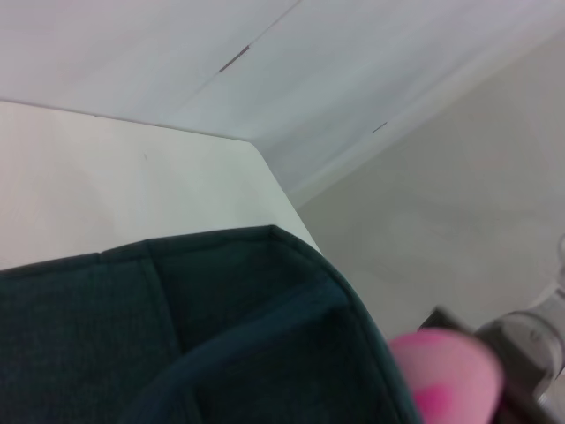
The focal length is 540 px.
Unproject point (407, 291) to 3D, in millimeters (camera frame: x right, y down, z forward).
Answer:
(383, 227, 1582)

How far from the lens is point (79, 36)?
418mm

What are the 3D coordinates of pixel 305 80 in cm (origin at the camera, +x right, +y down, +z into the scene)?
(3.8, -18.2, 73.1)

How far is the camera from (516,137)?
1.40 m

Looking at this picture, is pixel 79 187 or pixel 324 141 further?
pixel 324 141

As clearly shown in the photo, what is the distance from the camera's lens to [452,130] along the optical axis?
1.45 meters

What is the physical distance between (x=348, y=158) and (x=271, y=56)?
770mm

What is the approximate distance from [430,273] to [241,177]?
94.5cm

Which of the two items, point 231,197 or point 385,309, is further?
point 385,309

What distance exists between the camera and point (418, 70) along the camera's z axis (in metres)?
0.96

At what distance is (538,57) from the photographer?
134.5 cm

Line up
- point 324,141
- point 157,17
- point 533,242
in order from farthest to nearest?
point 533,242
point 324,141
point 157,17

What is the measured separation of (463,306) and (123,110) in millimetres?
1252

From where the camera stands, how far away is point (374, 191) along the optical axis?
154.8 centimetres

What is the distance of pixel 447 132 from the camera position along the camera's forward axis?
4.763 feet

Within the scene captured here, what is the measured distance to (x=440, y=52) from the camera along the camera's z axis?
36.45 inches

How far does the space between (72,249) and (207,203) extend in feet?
0.78

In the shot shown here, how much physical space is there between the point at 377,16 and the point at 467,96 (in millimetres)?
850

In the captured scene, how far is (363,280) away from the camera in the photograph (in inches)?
63.71

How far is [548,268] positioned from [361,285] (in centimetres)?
50.5

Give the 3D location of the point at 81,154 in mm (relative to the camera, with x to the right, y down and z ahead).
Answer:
(-179, -55, 496)

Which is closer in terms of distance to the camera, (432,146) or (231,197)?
(231,197)

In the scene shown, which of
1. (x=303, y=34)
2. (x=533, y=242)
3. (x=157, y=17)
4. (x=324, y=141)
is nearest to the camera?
(x=157, y=17)
